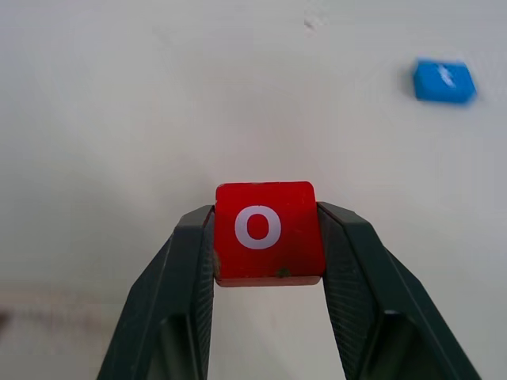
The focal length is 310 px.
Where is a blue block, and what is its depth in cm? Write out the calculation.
Position in the image: (439, 81)
Endpoints: (414, 79), (473, 83)
Apparent span = √((473 − 414)² + (83 − 79)²) = 59 px
True span ≈ 3.3 cm
Distance from the camera = focal length × true span ÷ apparent span = 310 × 3.3 ÷ 59 = 17.3 cm
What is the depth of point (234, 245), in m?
0.09
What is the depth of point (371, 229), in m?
0.07
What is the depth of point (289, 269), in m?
0.09
